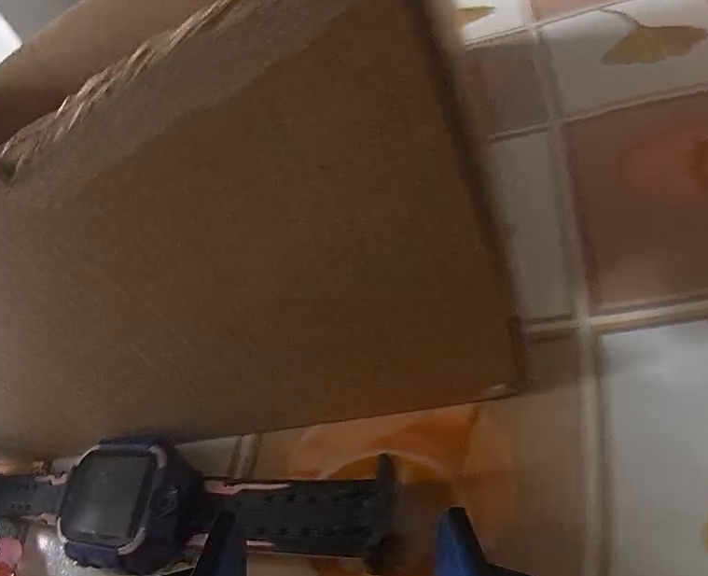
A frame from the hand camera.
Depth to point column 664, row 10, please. Point column 664, row 10 sits about 0.225 meters away.
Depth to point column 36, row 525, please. Point column 36, row 525 sits about 0.173 meters away.
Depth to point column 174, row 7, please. Point column 174, row 7 sits about 0.270 meters away.
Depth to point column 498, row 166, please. Point column 498, row 166 sits about 0.205 meters away.
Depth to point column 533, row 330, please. Point column 533, row 330 sits about 0.151 meters away.
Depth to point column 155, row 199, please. Point column 155, row 199 sits about 0.089 meters away.
